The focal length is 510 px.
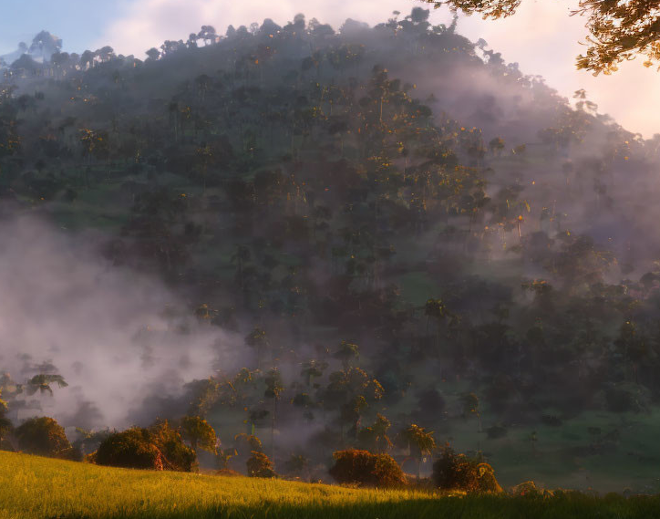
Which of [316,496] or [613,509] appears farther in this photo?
[316,496]

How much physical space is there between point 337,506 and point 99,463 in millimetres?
27038

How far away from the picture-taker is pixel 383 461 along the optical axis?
38336 mm

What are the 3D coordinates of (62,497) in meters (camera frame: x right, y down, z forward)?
(-4.35, 3.86, 8.05)

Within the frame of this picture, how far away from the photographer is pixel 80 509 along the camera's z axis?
22.7ft

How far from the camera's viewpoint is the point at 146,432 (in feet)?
109

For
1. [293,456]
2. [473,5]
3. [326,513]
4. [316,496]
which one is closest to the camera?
[326,513]

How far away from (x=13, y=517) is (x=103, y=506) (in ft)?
4.26

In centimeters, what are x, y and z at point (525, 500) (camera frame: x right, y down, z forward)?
(356, 440, 941)

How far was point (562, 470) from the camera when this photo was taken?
251ft

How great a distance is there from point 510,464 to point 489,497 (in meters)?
78.0

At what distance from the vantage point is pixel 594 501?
9458 mm

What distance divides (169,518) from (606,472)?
85.1 metres

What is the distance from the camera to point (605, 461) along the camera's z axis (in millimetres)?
78665

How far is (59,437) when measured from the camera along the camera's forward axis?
55.0m

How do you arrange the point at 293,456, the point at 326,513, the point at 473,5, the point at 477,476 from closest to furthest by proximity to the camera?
1. the point at 326,513
2. the point at 473,5
3. the point at 477,476
4. the point at 293,456

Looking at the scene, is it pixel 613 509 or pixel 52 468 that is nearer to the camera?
pixel 613 509

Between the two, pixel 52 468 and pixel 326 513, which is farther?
pixel 52 468

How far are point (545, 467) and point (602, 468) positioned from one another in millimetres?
7752

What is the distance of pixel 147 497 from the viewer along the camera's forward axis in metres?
8.07

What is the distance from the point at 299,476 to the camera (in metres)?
72.4

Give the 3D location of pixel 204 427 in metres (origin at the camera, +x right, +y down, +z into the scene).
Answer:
(-12.88, 17.18, 51.45)

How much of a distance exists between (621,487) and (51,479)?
7677 centimetres
